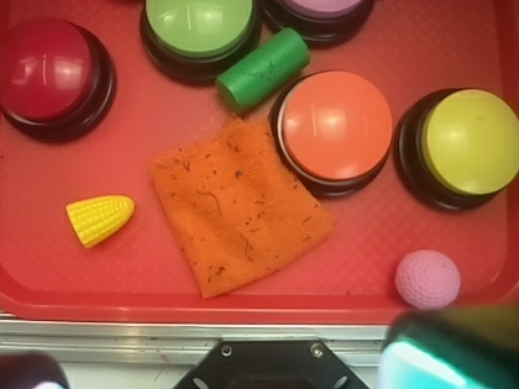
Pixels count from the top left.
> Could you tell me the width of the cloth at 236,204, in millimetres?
roughly 88 mm
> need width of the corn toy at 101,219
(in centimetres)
roughly 2.7 cm
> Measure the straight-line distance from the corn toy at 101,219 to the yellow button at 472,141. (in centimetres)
roughly 24.7 cm
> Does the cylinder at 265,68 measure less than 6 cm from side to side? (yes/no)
yes
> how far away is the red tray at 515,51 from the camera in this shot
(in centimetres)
roughly 29.3 cm
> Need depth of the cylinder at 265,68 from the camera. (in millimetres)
roughly 266 mm
